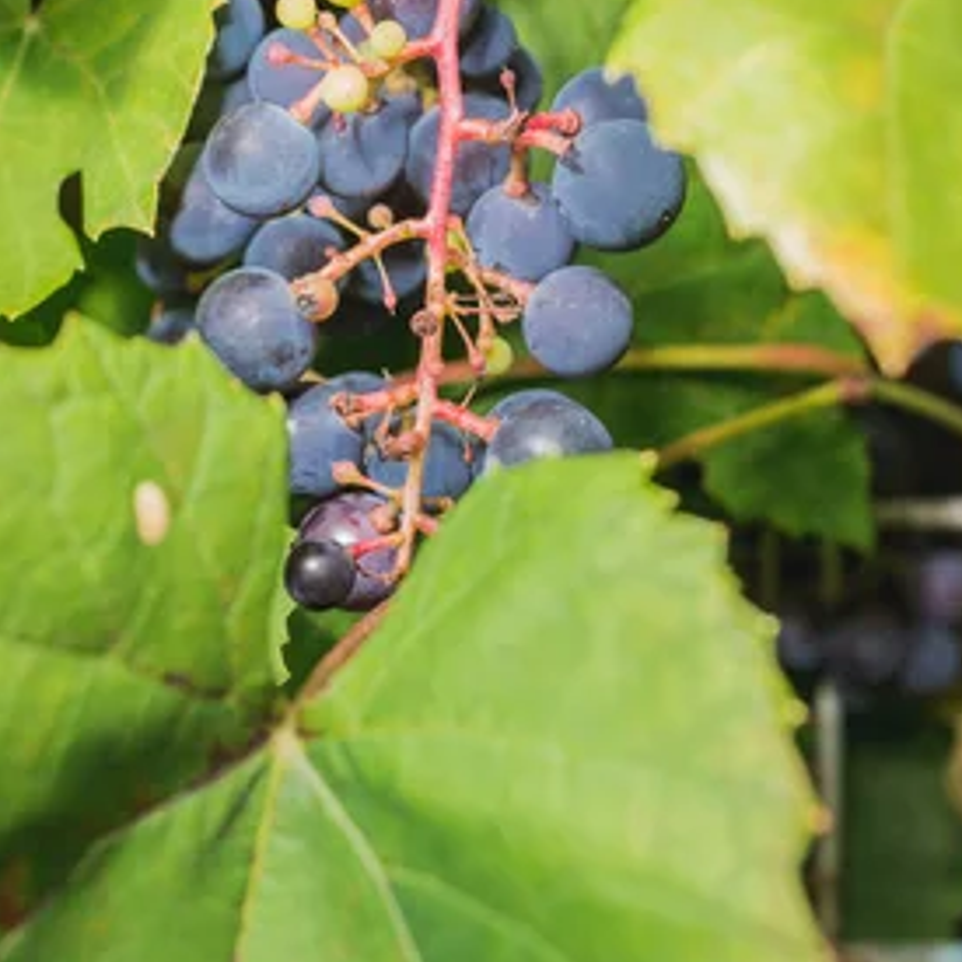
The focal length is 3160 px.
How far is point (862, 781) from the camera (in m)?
0.661
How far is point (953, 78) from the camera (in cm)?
38.3
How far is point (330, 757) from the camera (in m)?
0.407
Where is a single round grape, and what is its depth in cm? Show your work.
Position in the image: (617, 187)
Endpoints: (571, 145), (662, 229)
Size in pixels = √((662 − 571)² + (229 − 145)²) = 124 px
Real size ≈ 1.7 cm
Distance = focal length × real size ÷ size in pixels = 3160 × 1.7 ÷ 124 = 43.3 cm
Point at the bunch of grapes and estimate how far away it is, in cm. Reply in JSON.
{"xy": [400, 218], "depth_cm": 45.3}
